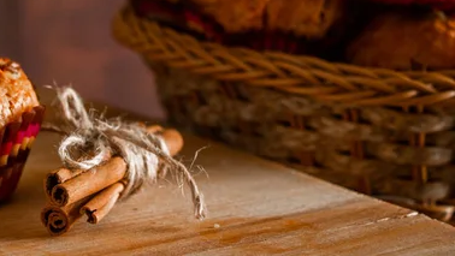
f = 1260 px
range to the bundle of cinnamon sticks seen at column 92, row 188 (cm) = 42.1
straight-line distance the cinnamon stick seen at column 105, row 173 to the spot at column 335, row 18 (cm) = 14.0
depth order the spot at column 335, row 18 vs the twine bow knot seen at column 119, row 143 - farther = spot at column 335, row 18
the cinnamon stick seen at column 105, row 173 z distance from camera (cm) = 42.8
